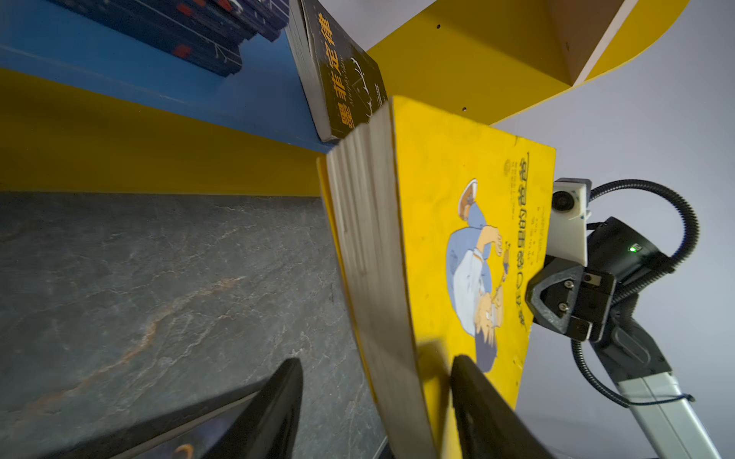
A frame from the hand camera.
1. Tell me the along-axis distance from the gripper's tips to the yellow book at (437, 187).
~2.3 centimeters
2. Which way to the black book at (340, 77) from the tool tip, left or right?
left
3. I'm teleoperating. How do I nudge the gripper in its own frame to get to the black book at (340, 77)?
3.2 centimeters to the left / 9.8 centimeters up / 28.0 centimeters forward
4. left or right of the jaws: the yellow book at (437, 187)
right
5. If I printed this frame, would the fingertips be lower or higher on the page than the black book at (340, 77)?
lower
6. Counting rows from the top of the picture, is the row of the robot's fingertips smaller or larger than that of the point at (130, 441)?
smaller
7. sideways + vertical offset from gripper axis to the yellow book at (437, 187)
2.4 centimeters to the right / 5.9 centimeters up
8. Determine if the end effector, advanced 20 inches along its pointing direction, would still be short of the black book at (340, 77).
no
